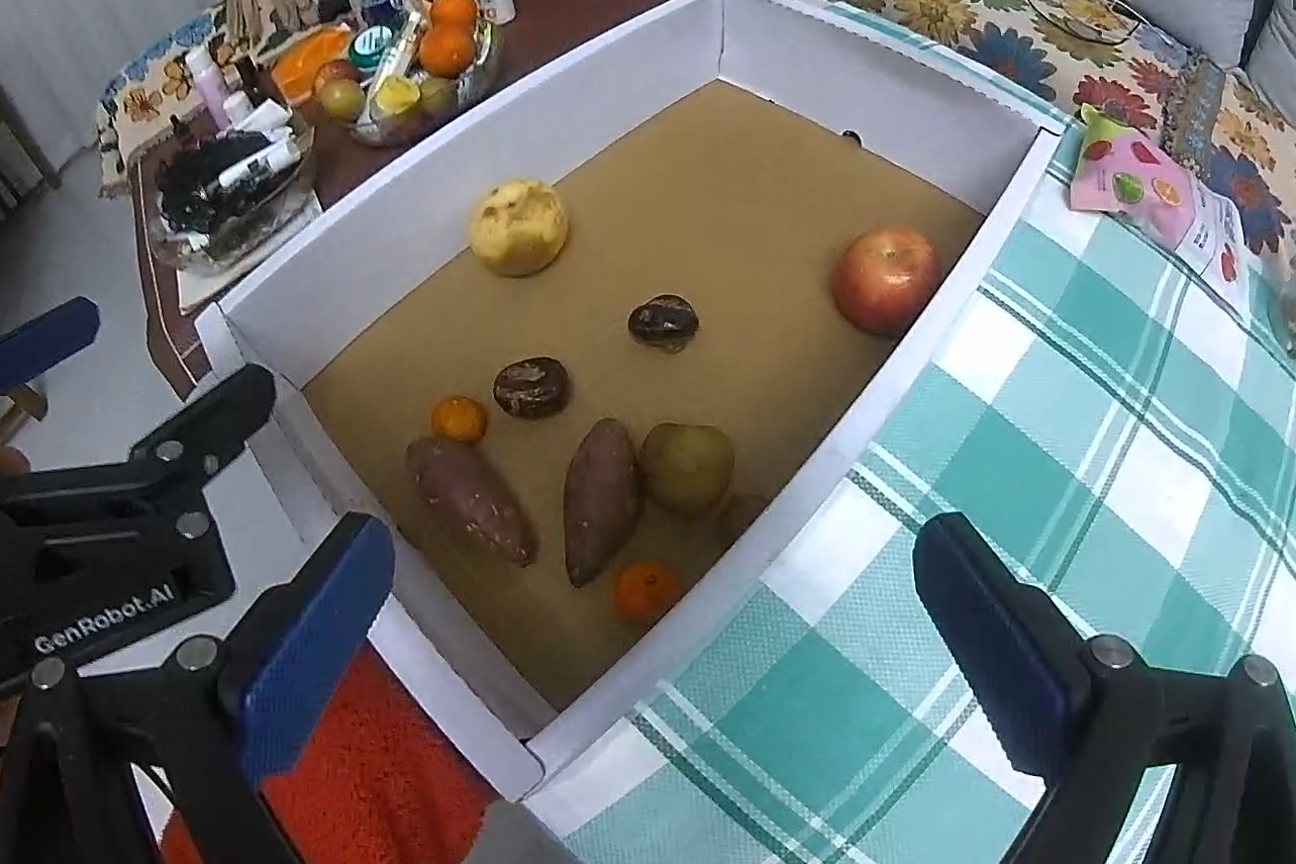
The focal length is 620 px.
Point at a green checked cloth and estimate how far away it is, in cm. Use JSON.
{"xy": [1096, 454], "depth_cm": 31.6}
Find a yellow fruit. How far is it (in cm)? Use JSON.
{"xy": [520, 226], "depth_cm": 38.1}
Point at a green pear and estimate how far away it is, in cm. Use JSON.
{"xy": [687, 466], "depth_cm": 29.5}
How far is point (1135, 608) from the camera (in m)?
0.258
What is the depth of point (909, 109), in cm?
41.5
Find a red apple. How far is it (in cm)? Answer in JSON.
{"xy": [886, 279], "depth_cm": 33.7}
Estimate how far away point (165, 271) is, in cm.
58.3
